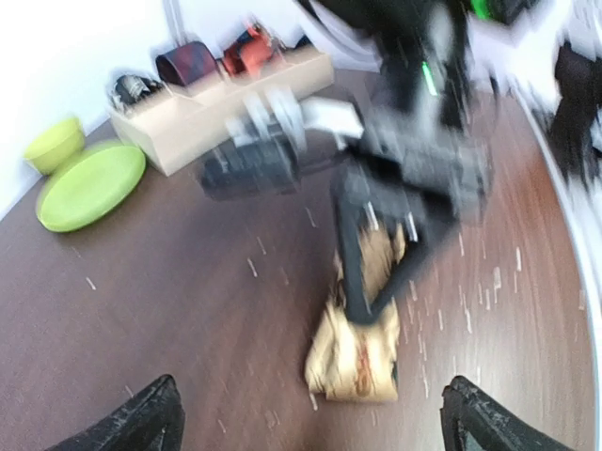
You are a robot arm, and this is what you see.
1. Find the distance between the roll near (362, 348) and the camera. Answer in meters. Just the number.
0.169
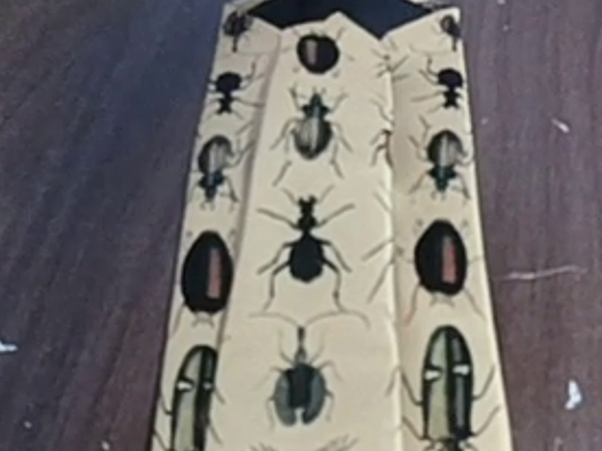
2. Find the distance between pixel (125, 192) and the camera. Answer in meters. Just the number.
0.194
